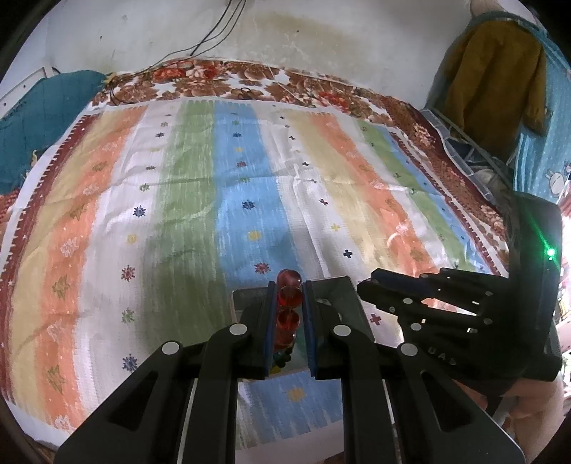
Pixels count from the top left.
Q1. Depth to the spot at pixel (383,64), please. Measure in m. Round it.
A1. Somewhere near 0.79 m.

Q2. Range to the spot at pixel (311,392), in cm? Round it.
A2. 21 cm or so.

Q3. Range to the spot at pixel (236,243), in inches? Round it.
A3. Roughly 12 in from the viewpoint.

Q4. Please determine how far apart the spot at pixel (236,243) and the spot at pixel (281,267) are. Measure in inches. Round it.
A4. I'd say 3 in.

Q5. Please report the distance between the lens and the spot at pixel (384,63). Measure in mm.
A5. It's about 782 mm away.

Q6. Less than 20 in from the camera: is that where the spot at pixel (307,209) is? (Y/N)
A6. Y.

